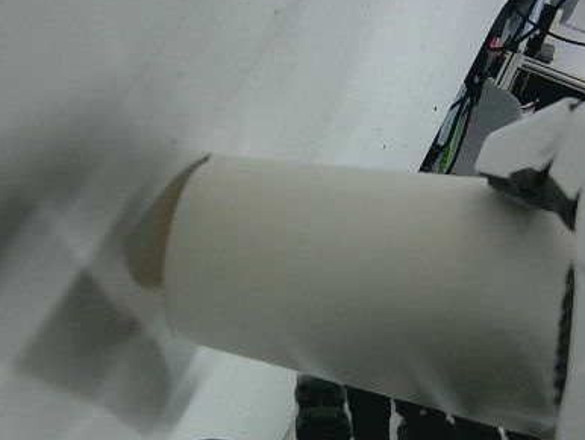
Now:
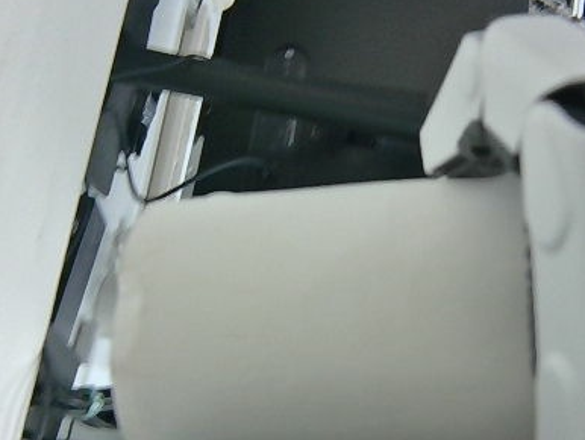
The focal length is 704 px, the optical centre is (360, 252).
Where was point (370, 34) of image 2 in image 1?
hidden
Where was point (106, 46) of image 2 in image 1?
hidden
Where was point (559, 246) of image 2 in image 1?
moved
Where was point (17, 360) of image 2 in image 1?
out of view
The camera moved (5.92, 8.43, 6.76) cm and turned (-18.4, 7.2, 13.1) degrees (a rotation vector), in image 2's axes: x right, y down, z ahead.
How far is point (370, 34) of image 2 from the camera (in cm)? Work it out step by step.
Match in image 1: hidden, so can't triangulate
Depth by eye ~ 73.0 cm
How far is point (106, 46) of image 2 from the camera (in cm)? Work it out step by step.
Match in image 1: hidden, so can't triangulate
Depth by eye ~ 44.5 cm
